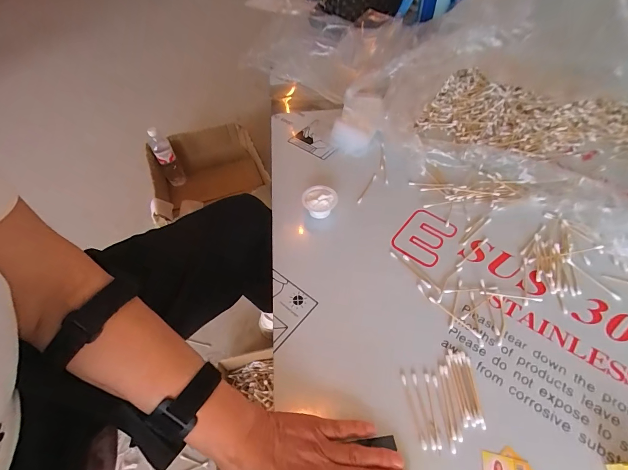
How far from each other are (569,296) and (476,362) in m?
0.158

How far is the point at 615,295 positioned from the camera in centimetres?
40.3

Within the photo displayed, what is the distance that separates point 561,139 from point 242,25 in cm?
90.9

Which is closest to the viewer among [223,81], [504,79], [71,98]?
[504,79]

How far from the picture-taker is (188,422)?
10.59 inches

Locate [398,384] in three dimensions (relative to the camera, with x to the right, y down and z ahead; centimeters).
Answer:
(9.4, 16.6, 35.3)

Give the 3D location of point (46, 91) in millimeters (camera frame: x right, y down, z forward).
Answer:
(-989, -531, 1179)

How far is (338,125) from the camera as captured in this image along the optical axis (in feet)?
1.921

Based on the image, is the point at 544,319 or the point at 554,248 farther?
the point at 554,248

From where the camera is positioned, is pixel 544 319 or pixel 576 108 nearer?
pixel 544 319

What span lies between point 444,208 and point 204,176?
0.962 meters

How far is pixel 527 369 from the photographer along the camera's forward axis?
359 mm

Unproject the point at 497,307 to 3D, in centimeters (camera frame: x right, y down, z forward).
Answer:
(23.2, 9.2, 40.2)

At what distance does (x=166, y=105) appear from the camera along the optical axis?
1056 millimetres

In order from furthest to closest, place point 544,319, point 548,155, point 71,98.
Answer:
point 71,98, point 548,155, point 544,319

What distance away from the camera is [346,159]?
0.579 meters

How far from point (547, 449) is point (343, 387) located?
0.206m

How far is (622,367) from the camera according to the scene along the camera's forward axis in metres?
0.355

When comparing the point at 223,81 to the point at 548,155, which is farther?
the point at 223,81

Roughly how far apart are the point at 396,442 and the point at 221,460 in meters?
0.172

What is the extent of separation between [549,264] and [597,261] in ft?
0.213

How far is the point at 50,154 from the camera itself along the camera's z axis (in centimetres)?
129.7

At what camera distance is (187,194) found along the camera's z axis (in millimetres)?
1191
